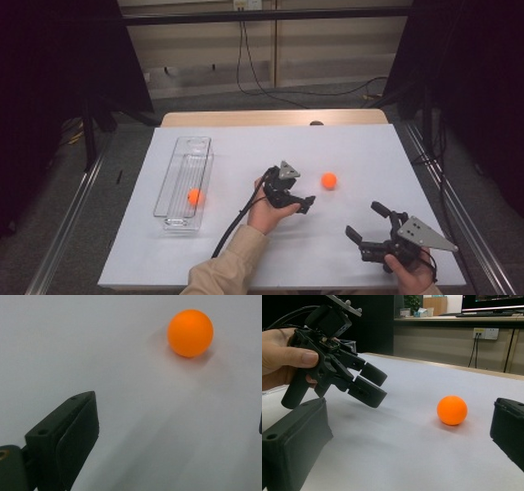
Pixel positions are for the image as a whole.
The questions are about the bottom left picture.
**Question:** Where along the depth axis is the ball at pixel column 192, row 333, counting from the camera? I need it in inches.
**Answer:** The camera is 6.2in from the ball at pixel column 192, row 333.

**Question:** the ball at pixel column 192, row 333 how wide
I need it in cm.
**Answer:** 3.8cm or so.

